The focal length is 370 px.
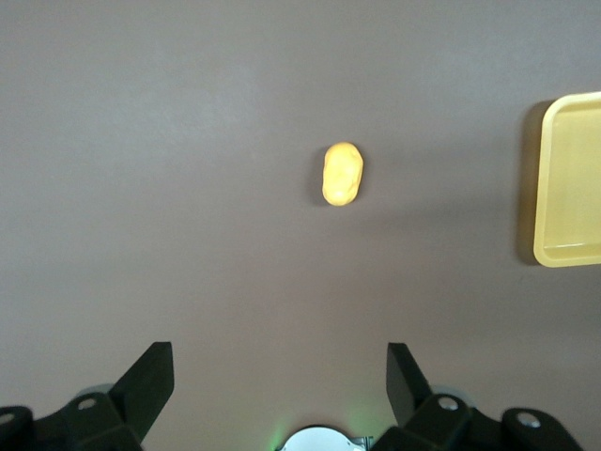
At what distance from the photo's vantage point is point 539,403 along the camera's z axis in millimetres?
660

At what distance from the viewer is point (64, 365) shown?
683 millimetres

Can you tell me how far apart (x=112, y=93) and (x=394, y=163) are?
1.473 ft

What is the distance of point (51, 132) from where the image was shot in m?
0.572

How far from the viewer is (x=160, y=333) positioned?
0.657m

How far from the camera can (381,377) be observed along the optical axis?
26.01 inches

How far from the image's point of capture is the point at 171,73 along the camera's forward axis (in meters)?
0.544

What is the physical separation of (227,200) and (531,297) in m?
0.535

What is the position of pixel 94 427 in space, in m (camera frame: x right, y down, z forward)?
(-0.054, 0.051, 0.092)

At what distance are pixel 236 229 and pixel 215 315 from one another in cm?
16.3

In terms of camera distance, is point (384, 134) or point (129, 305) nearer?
point (384, 134)

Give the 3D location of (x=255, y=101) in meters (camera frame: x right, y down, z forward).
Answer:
(-0.072, -0.193, 0.551)

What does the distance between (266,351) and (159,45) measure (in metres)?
0.529

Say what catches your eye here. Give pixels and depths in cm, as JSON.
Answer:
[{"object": "tray", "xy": [568, 179], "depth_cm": 55.7}, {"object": "potato", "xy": [342, 173], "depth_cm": 51.8}]

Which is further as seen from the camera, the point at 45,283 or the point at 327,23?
the point at 45,283

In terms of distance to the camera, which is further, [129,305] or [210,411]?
[210,411]

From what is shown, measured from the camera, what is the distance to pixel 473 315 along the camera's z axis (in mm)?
623

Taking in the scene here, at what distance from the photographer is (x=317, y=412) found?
0.686 m
